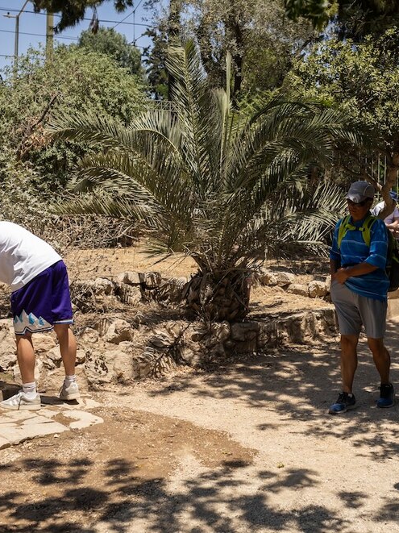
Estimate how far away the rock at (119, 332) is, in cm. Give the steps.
Opposite edges: (102, 335), (133, 335)
Actual size ≈ 27.6 cm
Apparent size = 133 − 102 = 31 px
Focal length ≈ 830 px
Depth = focal length × actual size ÷ apparent size = 830 × 27.6 ÷ 31 = 739.0 cm
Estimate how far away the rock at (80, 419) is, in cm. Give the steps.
Opposite edges: (61, 413), (103, 421)
Actual size ≈ 30.2 cm
Apparent size = √((103 − 61)² + (421 − 413)²) = 43 px
Depth = focal length × actual size ÷ apparent size = 830 × 30.2 ÷ 43 = 582.9 cm
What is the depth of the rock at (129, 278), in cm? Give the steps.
Opposite edges: (116, 280), (142, 280)
Actual size ≈ 31.1 cm
Apparent size = 142 − 116 = 26 px
Depth = focal length × actual size ÷ apparent size = 830 × 31.1 ÷ 26 = 992.8 cm
